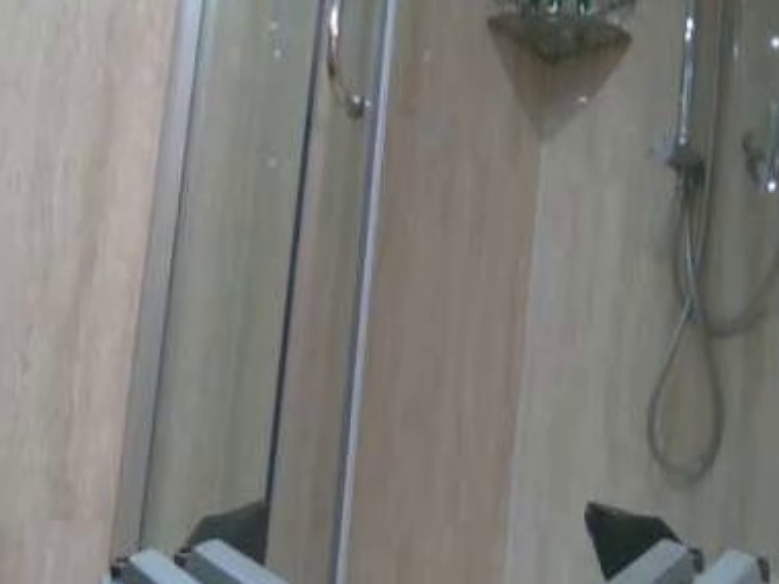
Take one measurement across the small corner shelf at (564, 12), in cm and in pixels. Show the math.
True span ≈ 27.5 cm
Edge pixels: (497, 12), (630, 12)
Span in pixels = 630 − 497 = 133 px
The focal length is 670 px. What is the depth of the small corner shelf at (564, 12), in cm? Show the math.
Depth = focal length × true span / span in pixels = 670 × 27.5 / 133 = 138.5 cm
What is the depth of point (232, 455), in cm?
107.0
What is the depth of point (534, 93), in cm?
151.8
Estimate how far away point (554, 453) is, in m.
1.39
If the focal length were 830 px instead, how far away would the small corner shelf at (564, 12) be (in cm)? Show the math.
Depth = focal length × true span / span in pixels = 830 × 27.5 / 133 = 171.6 cm
